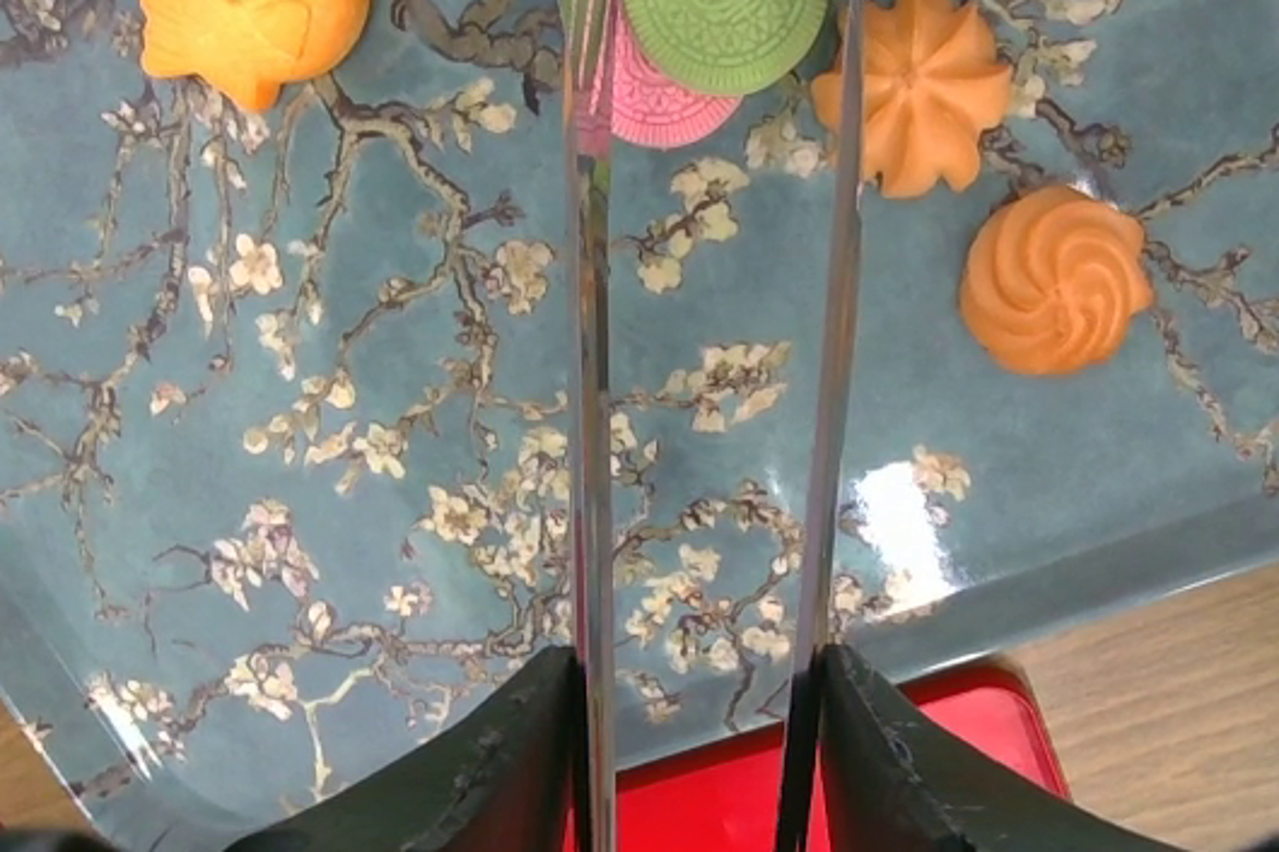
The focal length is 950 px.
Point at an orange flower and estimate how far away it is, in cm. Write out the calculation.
Position in the image: (937, 88)
Opposite edges: (866, 87), (1011, 89)
Size in the image = √((1011 - 866)² + (89 - 87)²) = 145 px
Actual size ≈ 3.2 cm
Distance = focal length × actual size / size in the image = 950 × 3.2 / 145 = 21.0 cm
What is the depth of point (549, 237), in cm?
23.4
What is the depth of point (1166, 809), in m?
0.267
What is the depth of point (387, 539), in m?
0.272
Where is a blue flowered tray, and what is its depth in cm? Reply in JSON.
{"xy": [247, 356], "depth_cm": 25.9}
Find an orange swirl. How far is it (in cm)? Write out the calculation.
Position in the image: (1055, 283)
Opposite edges: (973, 244), (1129, 322)
Size in the image = √((1129 - 973)² + (322 - 244)²) = 174 px
Actual size ≈ 3.9 cm
Distance = focal length × actual size / size in the image = 950 × 3.9 / 174 = 21.3 cm
